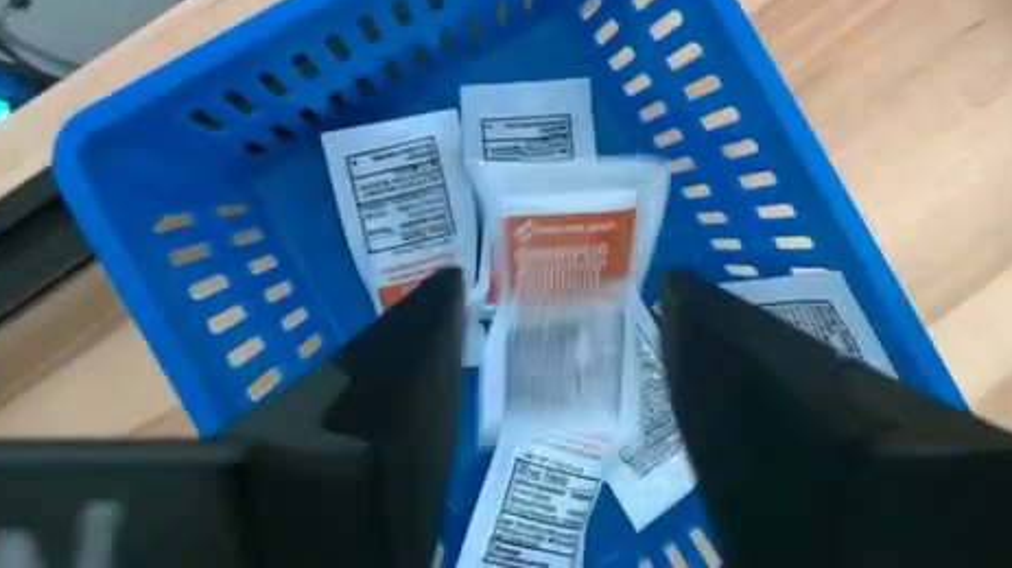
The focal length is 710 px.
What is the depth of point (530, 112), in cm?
17.0
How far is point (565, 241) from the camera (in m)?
0.148
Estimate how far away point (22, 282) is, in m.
0.152
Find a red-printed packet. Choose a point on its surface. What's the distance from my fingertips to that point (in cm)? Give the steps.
Where the fingertips would meet: pixel (567, 305), depth ~ 11.0 cm
Red-printed packet: pixel (571, 215), depth ~ 14.6 cm
Forward = object depth - fingertip depth = 14.6 - 11.0 = 3.6 cm
Right of the fingertips ~ 0.4 cm
Down from the fingertips ~ -1.2 cm
Total distance = sqrt(forward**2 + right**2 + down**2) = sqrt(3.6**2 + 0.4**2 + (-1.2)**2) = 3.8 cm
